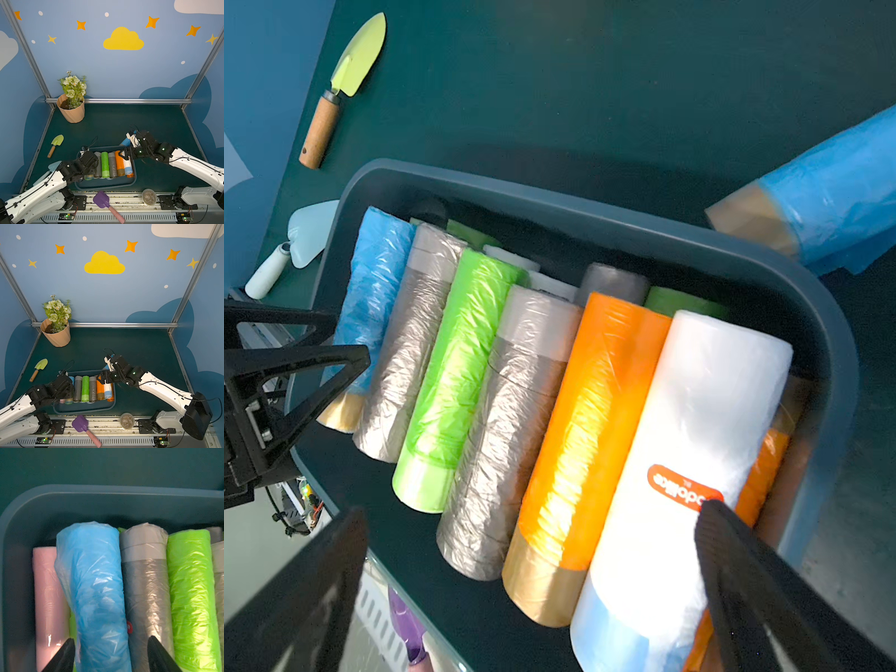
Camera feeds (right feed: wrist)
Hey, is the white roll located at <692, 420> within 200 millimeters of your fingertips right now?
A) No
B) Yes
B) Yes
